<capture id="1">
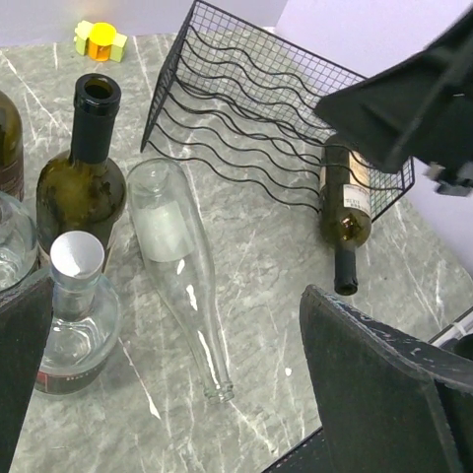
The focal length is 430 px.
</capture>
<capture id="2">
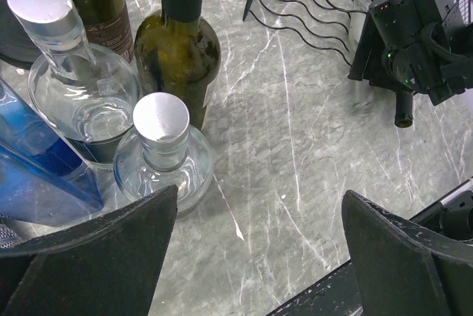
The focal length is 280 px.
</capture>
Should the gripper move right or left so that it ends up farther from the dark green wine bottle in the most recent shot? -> right
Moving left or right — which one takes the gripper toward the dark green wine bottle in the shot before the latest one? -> left
